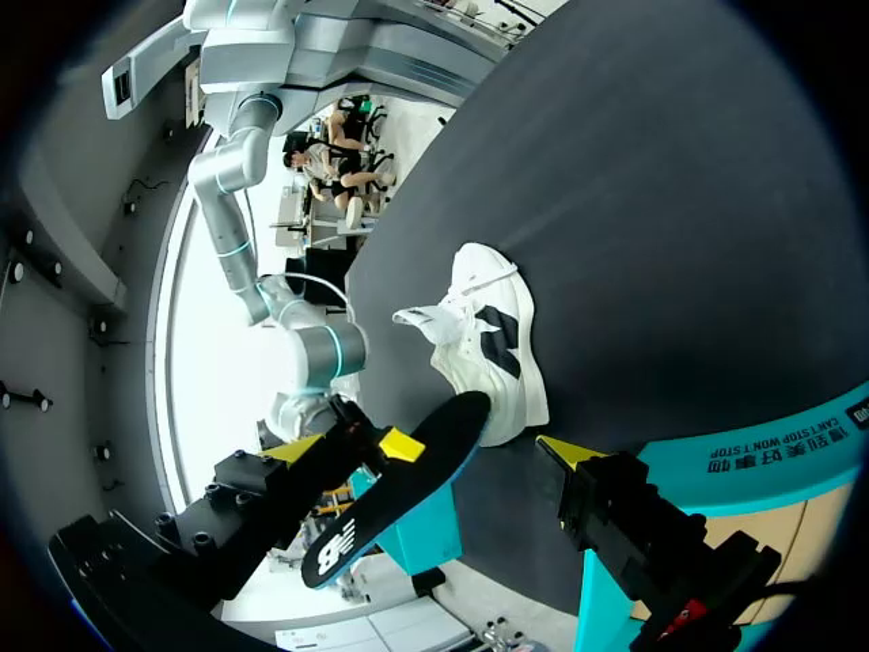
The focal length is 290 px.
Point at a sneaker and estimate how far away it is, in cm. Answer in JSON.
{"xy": [478, 329], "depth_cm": 34.9}
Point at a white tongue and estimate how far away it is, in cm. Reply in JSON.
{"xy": [436, 322], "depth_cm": 32.1}
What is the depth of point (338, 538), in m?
0.193
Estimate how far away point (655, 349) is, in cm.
22.6
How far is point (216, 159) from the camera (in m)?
0.383
